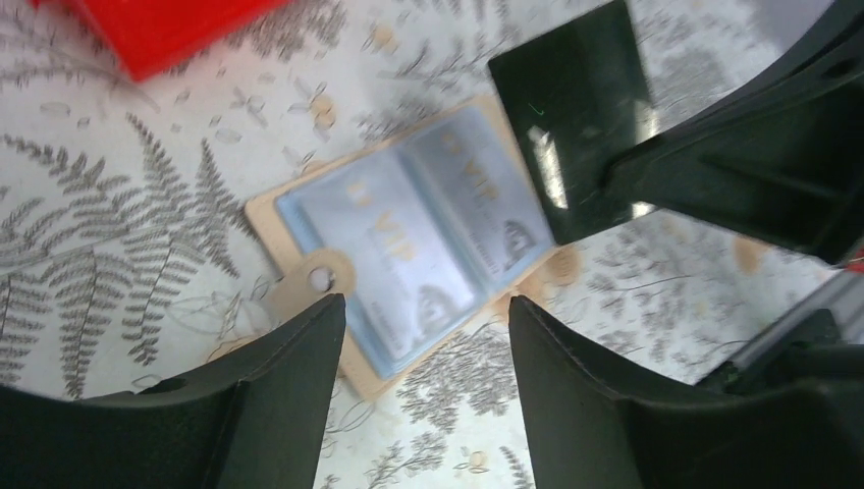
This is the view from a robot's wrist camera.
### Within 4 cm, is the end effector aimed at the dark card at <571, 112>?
no

